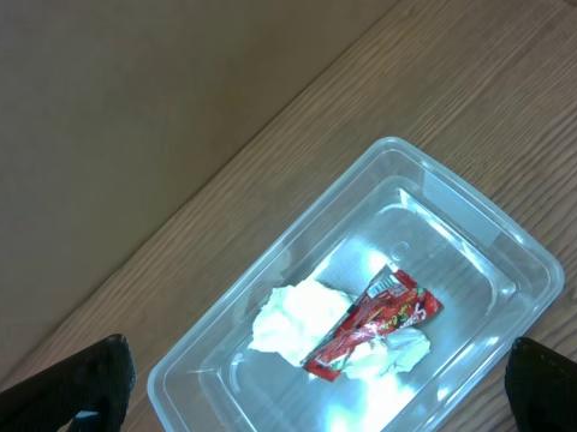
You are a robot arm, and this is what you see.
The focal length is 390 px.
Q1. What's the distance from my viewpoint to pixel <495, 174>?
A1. 400 mm

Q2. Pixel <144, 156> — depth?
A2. 422 mm

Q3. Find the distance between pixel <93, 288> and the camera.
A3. 519 mm

